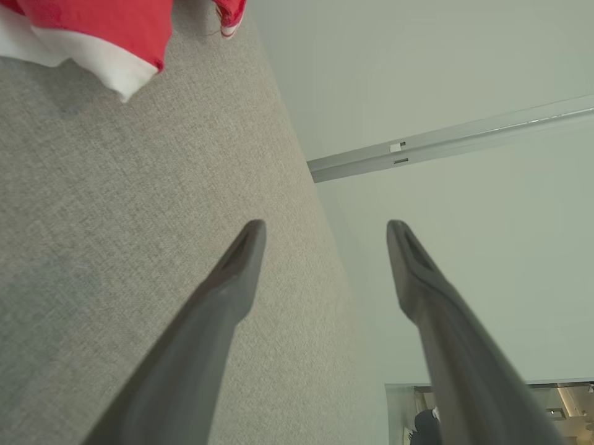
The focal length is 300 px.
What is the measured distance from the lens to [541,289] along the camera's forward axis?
76.0 cm

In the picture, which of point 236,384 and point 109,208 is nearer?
point 109,208

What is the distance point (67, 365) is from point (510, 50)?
73.6cm

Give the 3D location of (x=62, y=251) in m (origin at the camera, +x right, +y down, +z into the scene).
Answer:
(-0.096, 0.012, 0.127)

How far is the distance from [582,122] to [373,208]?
1.557ft

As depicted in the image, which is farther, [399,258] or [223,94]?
[223,94]

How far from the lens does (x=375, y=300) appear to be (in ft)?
3.274

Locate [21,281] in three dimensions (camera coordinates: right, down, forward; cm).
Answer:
(-10.1, 2.2, 11.4)

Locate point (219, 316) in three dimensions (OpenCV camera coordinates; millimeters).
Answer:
(-18, 23, 75)

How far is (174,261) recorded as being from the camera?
175 mm

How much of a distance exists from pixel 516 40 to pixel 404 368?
107.3 cm

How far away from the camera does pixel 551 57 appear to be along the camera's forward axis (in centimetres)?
50.8

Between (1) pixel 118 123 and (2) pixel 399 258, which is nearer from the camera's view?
(2) pixel 399 258

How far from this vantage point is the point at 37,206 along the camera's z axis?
0.396ft

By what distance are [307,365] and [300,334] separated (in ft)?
0.110

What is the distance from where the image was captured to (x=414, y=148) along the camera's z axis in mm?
659

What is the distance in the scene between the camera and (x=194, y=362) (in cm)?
6.4

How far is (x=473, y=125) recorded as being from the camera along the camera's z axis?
0.599 metres

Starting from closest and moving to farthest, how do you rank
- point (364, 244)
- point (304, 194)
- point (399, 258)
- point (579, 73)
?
point (399, 258), point (304, 194), point (579, 73), point (364, 244)

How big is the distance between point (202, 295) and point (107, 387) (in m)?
0.100

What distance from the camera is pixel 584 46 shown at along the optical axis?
0.484 meters

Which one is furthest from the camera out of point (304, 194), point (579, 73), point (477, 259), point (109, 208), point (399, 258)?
point (477, 259)

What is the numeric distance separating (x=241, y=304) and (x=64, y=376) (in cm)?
9.4
